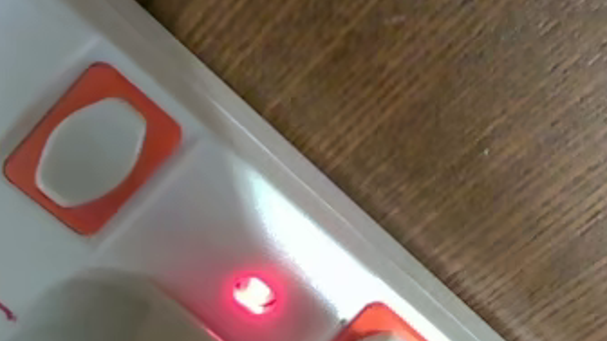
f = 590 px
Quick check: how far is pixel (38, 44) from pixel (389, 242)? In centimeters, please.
6.4 cm
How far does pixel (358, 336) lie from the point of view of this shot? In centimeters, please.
9.4 cm
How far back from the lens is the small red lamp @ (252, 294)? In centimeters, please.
9.3 cm
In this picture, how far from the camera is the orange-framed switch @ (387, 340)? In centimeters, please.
9.3 cm
